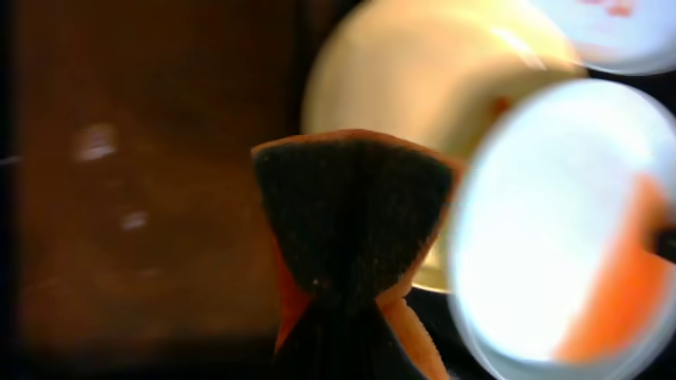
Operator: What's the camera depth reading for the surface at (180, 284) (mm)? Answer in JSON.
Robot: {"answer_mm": 211}
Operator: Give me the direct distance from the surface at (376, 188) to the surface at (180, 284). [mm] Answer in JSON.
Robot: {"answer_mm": 177}
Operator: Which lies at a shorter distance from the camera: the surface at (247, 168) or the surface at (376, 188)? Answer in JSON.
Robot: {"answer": "surface at (376, 188)"}
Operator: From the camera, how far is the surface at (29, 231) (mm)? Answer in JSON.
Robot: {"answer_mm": 203}
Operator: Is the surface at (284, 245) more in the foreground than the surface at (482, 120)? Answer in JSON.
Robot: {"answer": true}
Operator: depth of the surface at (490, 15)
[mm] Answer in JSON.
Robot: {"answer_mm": 231}
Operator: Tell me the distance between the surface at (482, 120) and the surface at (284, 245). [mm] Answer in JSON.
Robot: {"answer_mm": 193}
